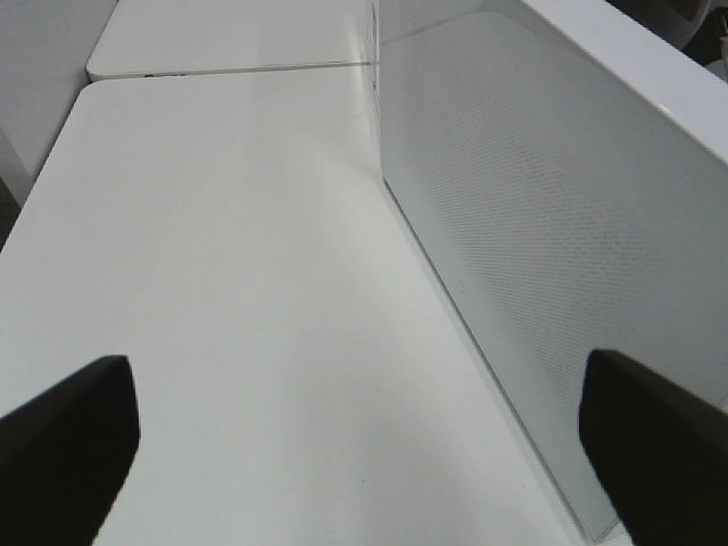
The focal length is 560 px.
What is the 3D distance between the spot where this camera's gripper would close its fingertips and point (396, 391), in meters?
0.28

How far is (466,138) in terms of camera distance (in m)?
0.34

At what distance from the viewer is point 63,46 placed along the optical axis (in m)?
0.64

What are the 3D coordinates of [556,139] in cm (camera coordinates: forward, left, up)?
(25.4, -8.8, 4.9)

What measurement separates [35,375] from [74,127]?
0.31 m

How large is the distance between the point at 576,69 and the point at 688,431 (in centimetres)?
17.7

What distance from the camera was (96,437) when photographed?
103 millimetres

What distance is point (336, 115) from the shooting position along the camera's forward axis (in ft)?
2.00

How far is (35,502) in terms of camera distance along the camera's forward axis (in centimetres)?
8.5

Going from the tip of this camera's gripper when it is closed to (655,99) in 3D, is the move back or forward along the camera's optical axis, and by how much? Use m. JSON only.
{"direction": "forward", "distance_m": 0.075}

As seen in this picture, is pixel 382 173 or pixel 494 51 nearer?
pixel 494 51

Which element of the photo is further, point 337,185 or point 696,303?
point 337,185

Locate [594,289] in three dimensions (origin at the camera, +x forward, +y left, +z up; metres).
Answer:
(0.258, -0.106, -0.019)

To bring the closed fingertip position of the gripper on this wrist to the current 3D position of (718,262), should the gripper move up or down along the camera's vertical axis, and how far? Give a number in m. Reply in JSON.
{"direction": "up", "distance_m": 0.027}

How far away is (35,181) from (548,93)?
20.35 inches

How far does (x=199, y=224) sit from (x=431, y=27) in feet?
0.89

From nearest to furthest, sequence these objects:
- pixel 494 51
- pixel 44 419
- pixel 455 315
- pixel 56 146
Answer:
pixel 44 419 → pixel 494 51 → pixel 455 315 → pixel 56 146

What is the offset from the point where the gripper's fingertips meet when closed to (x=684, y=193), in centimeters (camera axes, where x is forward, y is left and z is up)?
(7.2, -11.0, 5.0)

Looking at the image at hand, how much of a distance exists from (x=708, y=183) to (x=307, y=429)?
28.1 centimetres

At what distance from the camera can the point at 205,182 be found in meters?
0.54

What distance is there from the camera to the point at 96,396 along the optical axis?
0.10 meters

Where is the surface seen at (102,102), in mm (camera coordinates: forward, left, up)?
(641, 293, 165)

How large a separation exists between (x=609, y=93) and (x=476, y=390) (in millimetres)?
236

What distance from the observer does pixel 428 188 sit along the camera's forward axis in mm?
426

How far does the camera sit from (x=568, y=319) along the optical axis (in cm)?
28.6

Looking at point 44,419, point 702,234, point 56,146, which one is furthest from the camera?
point 56,146

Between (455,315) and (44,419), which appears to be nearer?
(44,419)
